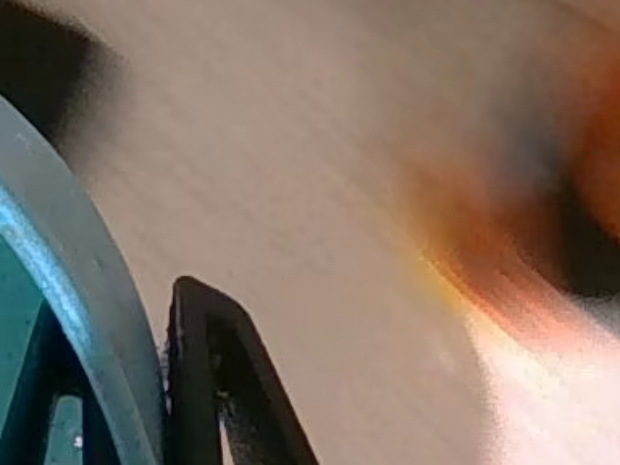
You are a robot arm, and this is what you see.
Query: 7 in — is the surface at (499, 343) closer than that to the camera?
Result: no
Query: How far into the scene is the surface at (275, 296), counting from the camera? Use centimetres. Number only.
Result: 22.2
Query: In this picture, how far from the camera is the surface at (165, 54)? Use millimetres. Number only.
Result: 222
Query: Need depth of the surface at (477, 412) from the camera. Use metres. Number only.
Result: 0.232
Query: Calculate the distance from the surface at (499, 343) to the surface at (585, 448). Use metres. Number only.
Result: 0.029
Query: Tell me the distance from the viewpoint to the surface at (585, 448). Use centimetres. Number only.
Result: 23.9
